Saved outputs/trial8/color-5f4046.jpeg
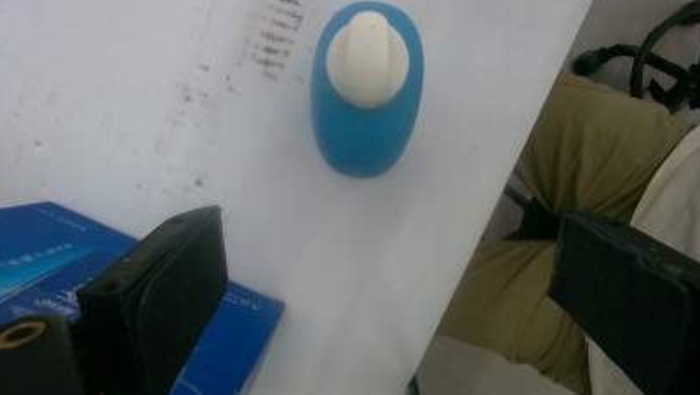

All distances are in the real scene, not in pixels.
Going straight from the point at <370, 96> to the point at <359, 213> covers 203 mm.
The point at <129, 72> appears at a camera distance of 338 mm.
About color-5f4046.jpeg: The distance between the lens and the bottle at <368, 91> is 148 mm.
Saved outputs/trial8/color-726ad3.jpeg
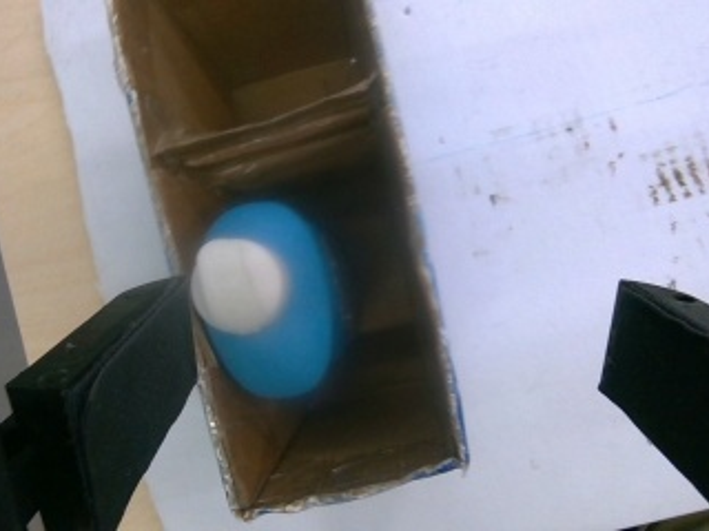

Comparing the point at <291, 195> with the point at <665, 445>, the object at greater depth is the point at <291, 195>.
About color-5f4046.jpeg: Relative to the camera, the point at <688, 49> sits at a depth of 893 mm.
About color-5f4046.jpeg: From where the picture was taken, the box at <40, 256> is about 269 mm away.
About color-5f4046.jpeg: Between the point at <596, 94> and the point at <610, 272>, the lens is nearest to the point at <610, 272>.
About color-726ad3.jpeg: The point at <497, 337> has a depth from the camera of 354 mm.
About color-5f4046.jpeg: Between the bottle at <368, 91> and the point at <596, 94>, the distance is 414 mm.
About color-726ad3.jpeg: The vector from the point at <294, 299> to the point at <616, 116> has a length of 303 mm.
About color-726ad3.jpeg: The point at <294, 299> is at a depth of 179 mm.
